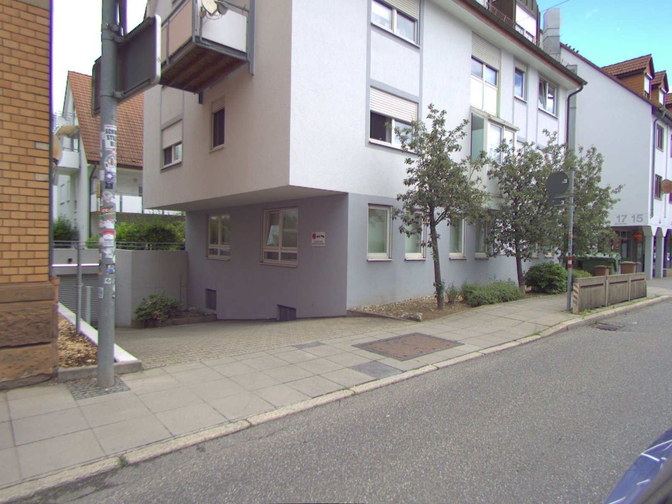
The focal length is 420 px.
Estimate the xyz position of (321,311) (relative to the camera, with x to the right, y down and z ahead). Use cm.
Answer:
(-40, 147, 1079)

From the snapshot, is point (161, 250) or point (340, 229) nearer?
point (340, 229)

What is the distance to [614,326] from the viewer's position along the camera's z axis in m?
9.22

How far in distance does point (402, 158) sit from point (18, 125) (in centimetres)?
880

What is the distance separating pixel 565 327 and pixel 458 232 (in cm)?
586

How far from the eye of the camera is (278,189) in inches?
389

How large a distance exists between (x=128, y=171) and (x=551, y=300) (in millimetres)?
24606

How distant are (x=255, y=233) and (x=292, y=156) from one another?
489 centimetres

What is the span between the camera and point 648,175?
23493mm

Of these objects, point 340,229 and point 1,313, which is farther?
point 340,229

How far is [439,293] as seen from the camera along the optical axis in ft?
33.5

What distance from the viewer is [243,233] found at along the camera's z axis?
13.8 meters

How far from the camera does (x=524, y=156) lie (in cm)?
1332

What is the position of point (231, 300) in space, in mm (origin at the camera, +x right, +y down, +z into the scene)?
(-3678, 1618, 14452)

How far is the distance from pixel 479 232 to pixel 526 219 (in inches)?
95.3

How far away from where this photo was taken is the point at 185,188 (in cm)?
1296

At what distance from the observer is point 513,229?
13.2 meters

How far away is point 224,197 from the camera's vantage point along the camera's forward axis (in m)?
11.7

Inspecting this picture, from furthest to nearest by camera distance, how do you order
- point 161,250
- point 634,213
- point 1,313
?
1. point 634,213
2. point 161,250
3. point 1,313

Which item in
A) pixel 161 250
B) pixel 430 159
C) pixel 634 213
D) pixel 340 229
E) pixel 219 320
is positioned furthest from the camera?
pixel 634 213

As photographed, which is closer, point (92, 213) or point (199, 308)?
point (199, 308)

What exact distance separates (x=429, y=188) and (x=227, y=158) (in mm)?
5235

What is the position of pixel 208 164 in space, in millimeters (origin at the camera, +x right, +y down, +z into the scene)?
(-3635, -2406, 11724)
